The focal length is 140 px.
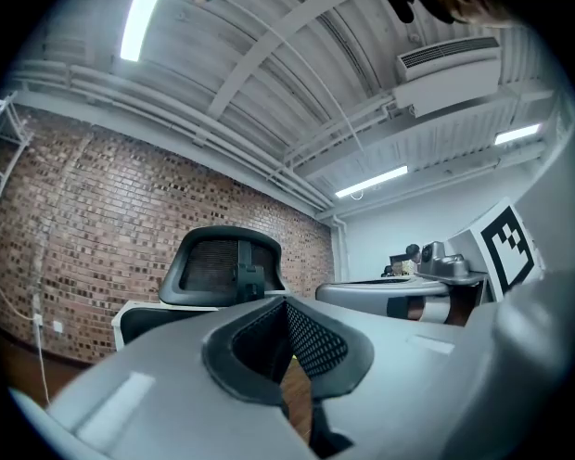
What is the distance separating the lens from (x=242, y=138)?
1.44 m

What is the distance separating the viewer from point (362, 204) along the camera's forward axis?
9.496ft

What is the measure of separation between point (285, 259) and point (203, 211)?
56.03 inches

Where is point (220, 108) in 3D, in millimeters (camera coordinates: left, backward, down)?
(714, -1137, -1317)

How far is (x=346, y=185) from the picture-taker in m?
3.03

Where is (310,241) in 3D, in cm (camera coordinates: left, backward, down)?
(-49.3, -300.0, 25.1)

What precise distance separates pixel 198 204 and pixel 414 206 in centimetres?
406.2

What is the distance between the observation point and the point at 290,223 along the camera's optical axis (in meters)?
2.64

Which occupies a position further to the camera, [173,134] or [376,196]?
[376,196]

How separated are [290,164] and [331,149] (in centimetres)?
75.1

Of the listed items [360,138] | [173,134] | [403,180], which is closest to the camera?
[173,134]

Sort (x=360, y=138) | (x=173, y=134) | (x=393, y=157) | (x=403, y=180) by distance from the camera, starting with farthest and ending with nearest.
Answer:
1. (x=403, y=180)
2. (x=393, y=157)
3. (x=360, y=138)
4. (x=173, y=134)

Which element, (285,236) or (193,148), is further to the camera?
(285,236)

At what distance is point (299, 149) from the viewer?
72.68 inches

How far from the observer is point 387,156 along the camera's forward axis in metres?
2.12

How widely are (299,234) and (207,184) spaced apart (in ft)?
6.02

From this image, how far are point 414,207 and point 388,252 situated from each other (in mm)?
1219

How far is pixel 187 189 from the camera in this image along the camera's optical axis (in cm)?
135.5

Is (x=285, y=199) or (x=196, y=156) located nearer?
(x=196, y=156)

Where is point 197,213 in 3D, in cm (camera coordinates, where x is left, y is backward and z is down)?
(100.5, -139.4, -18.4)

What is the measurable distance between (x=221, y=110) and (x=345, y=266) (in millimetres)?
3614

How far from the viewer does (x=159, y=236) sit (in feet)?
3.48

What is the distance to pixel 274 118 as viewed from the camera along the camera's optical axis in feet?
5.17
